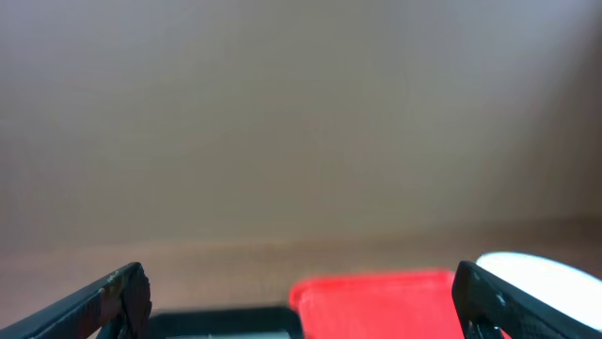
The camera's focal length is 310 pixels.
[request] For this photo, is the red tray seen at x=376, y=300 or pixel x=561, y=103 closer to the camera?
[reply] The red tray seen at x=376, y=300.
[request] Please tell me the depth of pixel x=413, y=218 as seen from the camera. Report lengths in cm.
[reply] 72.0 centimetres.
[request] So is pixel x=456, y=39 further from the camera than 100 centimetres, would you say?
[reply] No.
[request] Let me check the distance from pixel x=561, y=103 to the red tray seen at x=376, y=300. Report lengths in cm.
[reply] 68.0 centimetres.
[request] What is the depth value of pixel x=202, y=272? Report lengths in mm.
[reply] 518 millimetres.
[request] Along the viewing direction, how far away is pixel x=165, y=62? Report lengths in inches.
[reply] 21.2 inches.
